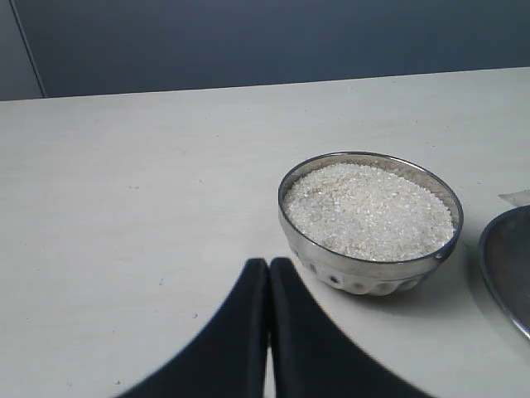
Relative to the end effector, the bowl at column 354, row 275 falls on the right.
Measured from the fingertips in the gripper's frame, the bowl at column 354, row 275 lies 5.9 cm to the right, 8.4 cm down and 13.3 cm forward.
